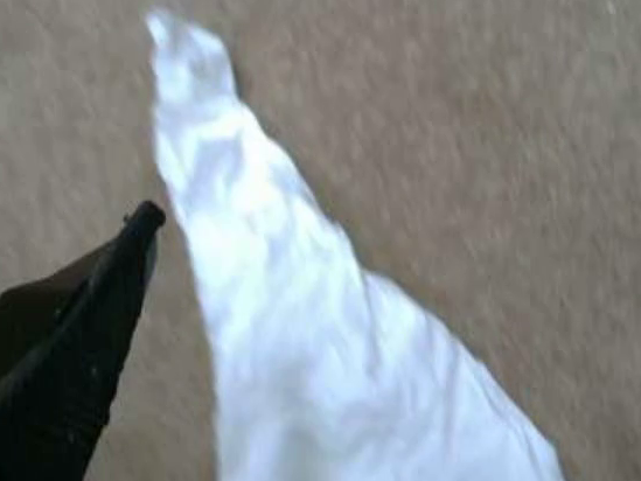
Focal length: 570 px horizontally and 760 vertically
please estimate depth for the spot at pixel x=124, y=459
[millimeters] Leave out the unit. 191
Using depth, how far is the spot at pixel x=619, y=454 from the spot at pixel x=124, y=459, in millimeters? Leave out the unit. 167
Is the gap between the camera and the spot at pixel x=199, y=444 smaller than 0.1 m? Nope.
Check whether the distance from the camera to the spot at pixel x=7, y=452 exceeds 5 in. Nope.
